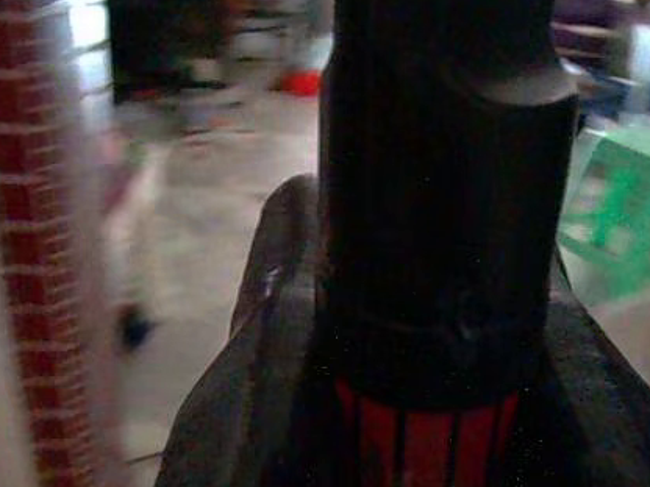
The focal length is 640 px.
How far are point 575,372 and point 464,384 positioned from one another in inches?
0.45

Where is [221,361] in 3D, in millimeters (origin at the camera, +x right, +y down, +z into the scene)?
(-12, 13, 73)

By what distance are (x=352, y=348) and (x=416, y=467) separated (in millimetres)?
15

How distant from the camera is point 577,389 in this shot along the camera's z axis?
0.059 m

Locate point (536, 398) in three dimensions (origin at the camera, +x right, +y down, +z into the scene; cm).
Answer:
(2.1, 1.6, 6.3)

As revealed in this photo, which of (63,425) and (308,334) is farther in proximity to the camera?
(63,425)

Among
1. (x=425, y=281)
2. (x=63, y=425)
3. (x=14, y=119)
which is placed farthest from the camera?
(x=63, y=425)

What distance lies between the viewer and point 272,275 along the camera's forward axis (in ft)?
0.253

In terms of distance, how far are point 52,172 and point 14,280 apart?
0.416ft

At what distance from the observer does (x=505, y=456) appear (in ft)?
0.216

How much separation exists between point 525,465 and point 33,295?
66.8cm

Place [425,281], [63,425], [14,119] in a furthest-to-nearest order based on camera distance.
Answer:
[63,425] > [14,119] > [425,281]

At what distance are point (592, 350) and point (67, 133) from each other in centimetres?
63.8

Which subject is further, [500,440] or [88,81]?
[88,81]

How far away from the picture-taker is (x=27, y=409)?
2.436 feet

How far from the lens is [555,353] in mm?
64

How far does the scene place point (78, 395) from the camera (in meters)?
0.740

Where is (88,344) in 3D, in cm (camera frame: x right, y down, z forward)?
(-27.2, 11.6, 74.9)

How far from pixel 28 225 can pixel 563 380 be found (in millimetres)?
628

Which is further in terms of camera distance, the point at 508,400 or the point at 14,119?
the point at 14,119

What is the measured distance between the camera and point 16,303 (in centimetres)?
66.2

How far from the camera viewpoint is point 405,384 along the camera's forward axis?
0.197 feet

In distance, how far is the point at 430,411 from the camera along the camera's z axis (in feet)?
0.200
